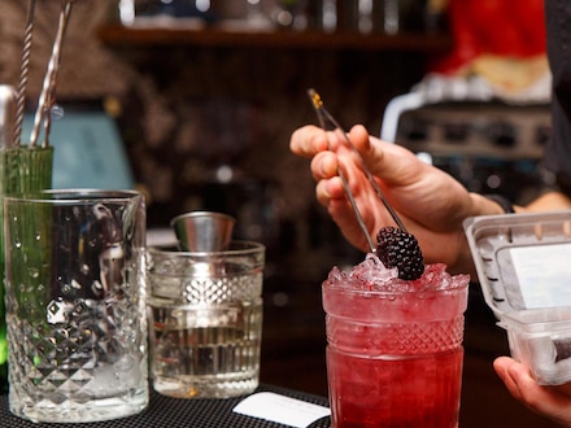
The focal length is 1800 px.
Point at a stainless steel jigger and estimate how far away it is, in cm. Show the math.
Position in the image: (203, 231)
Edges: (170, 225), (231, 231)
Span in pixels = √((231 - 170)² + (231 - 225)²) = 61 px
Physical span ≈ 4.0 cm
Distance from the camera = focal length · physical span / span in pixels = 1800 · 4.0 / 61 = 118.0 cm
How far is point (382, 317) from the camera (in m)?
1.002
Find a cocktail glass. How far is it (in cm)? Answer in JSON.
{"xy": [395, 366], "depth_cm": 100.7}
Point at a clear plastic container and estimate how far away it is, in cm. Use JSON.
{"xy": [563, 291], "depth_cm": 114.6}
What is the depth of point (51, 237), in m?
1.085
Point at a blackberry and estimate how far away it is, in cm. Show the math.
Position in the image: (400, 252)
Edges: (382, 228), (419, 276)
Span in pixels = √((419 - 382)² + (276 - 228)²) = 61 px
Physical span ≈ 3.4 cm
Distance from the camera = focal length · physical span / span in pixels = 1800 · 3.4 / 61 = 100.3 cm
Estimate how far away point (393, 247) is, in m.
1.008
